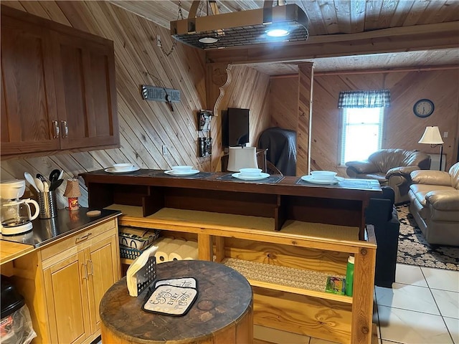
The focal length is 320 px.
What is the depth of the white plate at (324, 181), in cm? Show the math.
Edge pixels: (300, 178), (343, 180)
True size ≈ 27.6 cm
Size in the image = √((343 − 300)² + (180 − 178)²) = 43 px
Distance from the camera = focal length × true size ÷ size in the image = 320 × 27.6 ÷ 43 = 205.4 cm
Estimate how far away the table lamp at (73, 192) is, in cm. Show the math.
Edge pixels: (72, 178), (72, 210)
True size ≈ 23.9 cm
Size in the image = 210 − 178 = 32 px
Distance from the camera = focal length × true size ÷ size in the image = 320 × 23.9 ÷ 32 = 239.0 cm
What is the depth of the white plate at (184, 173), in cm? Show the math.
Edge pixels: (164, 173), (199, 172)
True size ≈ 26.5 cm
Size in the image = √((199 − 164)² + (173 − 172)²) = 35 px
Distance from the camera = focal length × true size ÷ size in the image = 320 × 26.5 ÷ 35 = 242.3 cm
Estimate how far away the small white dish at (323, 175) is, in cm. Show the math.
Edge pixels: (310, 174), (336, 175)
True size ≈ 17.2 cm
Size in the image = √((336 − 310)² + (175 − 174)²) = 26 px
Distance from the camera = focal length × true size ÷ size in the image = 320 × 17.2 ÷ 26 = 211.7 cm
